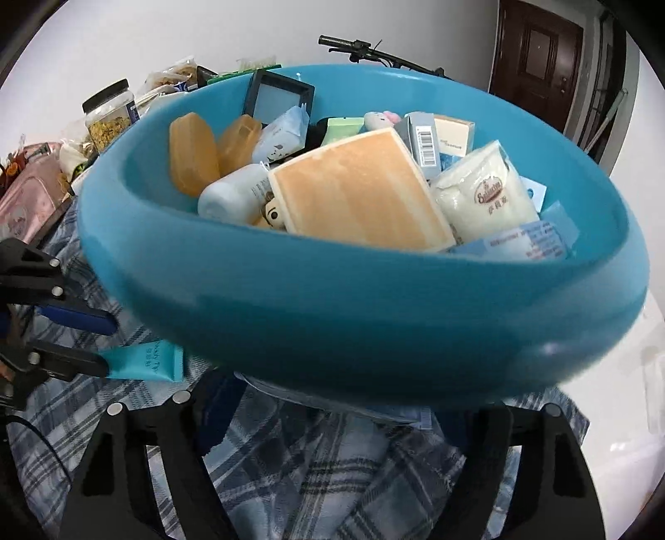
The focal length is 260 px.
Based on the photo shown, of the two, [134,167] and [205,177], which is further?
[205,177]

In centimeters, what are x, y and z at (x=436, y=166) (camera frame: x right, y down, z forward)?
(6.9, -7.4, 14.8)

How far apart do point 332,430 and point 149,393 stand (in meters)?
0.10

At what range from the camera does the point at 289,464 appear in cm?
8.1

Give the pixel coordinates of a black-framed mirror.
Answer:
[279, 100]

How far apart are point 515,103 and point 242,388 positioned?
409.1 cm

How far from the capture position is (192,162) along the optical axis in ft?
0.42

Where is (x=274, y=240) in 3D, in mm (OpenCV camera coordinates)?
(-8, -5, 34)

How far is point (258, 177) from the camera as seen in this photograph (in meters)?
0.15

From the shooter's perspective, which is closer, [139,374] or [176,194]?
[139,374]

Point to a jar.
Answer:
(110, 119)

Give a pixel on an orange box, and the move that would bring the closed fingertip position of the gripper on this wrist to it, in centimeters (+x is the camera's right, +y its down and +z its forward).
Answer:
(360, 193), offset (0.8, -6.4, -5.0)

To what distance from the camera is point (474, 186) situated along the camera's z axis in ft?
0.38

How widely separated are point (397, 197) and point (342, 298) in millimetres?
60

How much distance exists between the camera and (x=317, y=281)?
0.102 ft

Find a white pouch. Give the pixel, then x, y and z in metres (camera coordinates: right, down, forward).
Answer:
(484, 193), at (0.082, -0.045, 0.114)

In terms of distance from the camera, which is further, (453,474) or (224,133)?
(224,133)

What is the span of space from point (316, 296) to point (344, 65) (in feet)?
1.06

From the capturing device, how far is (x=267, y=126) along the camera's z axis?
0.19m

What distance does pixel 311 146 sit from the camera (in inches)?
7.12

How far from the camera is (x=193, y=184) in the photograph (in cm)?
13.6
